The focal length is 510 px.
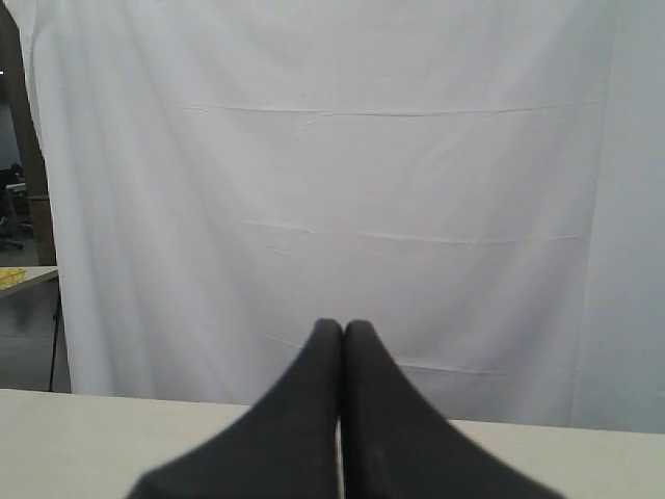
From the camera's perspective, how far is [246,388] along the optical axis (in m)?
1.26

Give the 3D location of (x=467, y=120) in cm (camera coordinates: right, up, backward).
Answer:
(26.3, 21.1, -99.5)

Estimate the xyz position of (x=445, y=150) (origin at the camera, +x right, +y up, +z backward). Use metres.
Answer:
(0.226, 0.157, -1.020)

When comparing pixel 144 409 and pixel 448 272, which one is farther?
pixel 448 272

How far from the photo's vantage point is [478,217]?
103.6 cm

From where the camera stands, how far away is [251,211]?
44.96 inches

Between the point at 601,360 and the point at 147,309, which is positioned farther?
the point at 147,309

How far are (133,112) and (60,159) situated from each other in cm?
20.5

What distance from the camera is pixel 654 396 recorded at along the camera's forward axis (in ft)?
3.34

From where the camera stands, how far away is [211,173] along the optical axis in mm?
1138

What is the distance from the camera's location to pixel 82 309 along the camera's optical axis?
4.094ft

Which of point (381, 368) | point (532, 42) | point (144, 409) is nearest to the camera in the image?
point (381, 368)

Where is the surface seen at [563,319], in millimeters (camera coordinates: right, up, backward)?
(467, -182, -1038)

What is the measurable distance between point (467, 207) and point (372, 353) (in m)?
0.98

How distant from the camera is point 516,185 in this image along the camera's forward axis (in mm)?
1004

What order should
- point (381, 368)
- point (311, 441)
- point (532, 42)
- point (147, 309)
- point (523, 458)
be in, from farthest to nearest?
point (147, 309) > point (532, 42) > point (523, 458) > point (381, 368) > point (311, 441)

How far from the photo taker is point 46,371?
287.1cm

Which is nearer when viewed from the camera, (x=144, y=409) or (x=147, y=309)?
(x=144, y=409)

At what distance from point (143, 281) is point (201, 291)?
150mm

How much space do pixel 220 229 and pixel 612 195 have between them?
31.70 inches

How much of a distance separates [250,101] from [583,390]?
0.91m

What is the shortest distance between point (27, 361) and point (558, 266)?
9.596 feet

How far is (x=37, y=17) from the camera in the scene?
3.624ft
